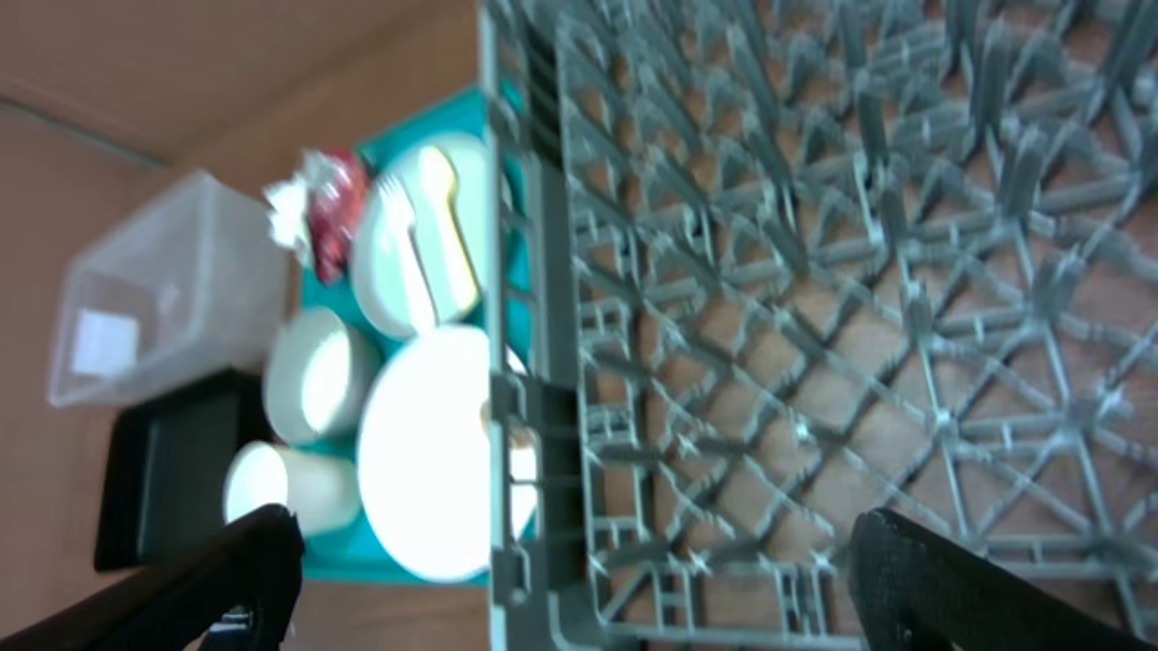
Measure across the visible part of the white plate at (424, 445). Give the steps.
True size ≈ 18.7 cm
Edge pixels: (425, 335), (425, 577)
Size in pixels = 577 − 335 = 242 px
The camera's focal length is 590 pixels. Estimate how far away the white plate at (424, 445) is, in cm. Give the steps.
Distance = focal length × true size ÷ size in pixels = 590 × 18.7 ÷ 242 = 45.6 cm
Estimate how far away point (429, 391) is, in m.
0.489
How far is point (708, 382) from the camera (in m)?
0.360
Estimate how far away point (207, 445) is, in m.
0.657
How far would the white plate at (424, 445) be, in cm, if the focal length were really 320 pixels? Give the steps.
Distance = focal length × true size ÷ size in pixels = 320 × 18.7 ÷ 242 = 24.7 cm
